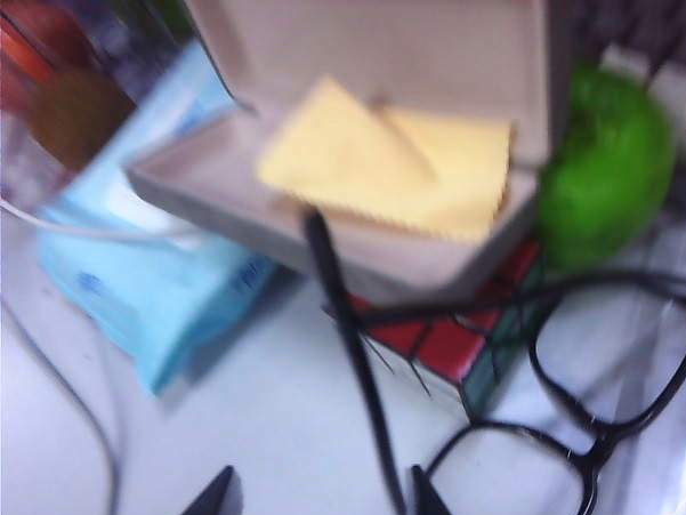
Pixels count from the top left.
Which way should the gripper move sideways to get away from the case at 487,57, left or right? left
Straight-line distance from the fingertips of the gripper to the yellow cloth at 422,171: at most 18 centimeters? Yes.
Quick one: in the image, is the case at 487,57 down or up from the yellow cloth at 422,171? up
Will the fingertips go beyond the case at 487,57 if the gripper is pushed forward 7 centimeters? No.
